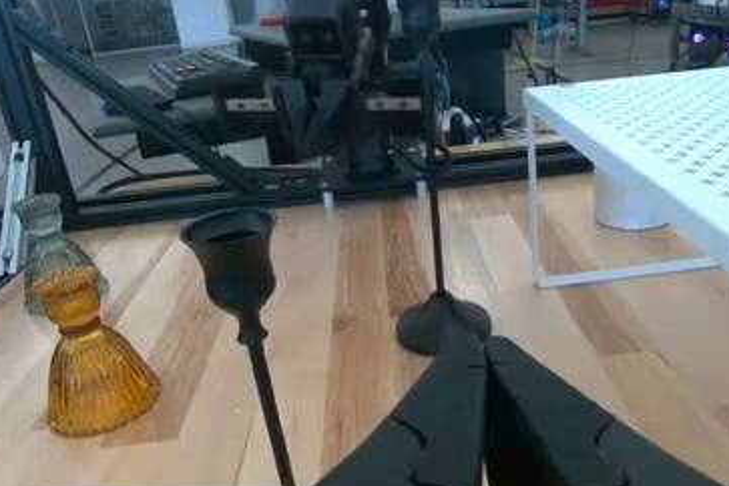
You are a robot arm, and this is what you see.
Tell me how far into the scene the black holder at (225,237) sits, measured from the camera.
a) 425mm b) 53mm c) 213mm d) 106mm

c)

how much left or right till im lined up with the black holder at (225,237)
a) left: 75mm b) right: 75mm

a)

